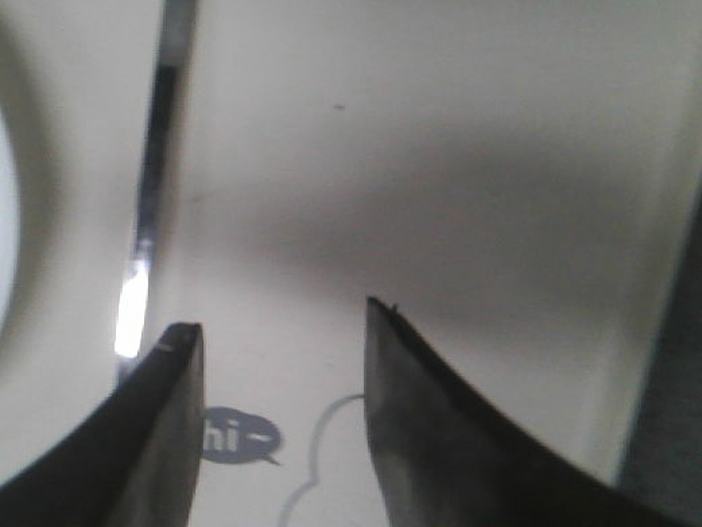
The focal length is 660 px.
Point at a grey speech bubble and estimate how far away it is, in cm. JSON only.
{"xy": [236, 438], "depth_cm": 20.8}
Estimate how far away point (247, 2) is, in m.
0.196
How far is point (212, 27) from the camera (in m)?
0.197
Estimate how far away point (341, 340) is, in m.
0.204
